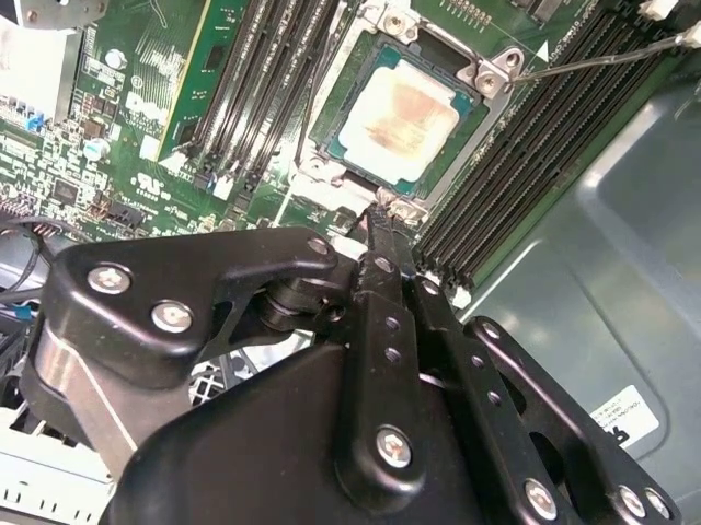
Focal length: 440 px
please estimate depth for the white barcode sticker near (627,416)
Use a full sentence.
Seen from the camera, the white barcode sticker near (627,416) lies at a depth of 141 millimetres.
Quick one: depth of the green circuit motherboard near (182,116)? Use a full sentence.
In camera coordinates, the green circuit motherboard near (182,116) has a depth of 174 millimetres.
